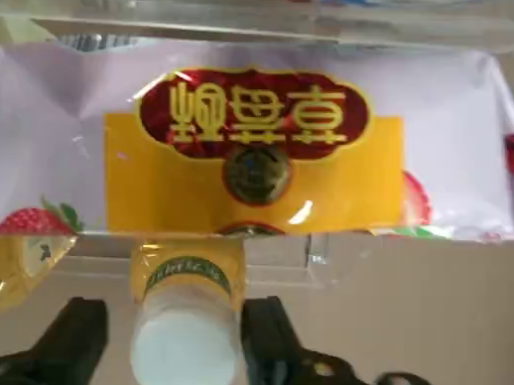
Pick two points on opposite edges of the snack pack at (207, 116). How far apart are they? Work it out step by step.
Real size ≈ 5.3 cm
Opposite edges: (206, 233), (208, 43)
Size in pixels = √((208 − 206)² + (233 − 43)²) = 190 px
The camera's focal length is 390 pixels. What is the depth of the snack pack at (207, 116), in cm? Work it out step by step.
Distance from the camera = focal length × real size / size in pixels = 390 × 5.3 / 190 = 10.9 cm
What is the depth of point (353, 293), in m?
0.306
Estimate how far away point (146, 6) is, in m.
0.110
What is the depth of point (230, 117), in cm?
10.3
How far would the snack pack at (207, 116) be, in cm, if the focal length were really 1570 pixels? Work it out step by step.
Distance from the camera = focal length × real size / size in pixels = 1570 × 5.3 / 190 = 43.8 cm
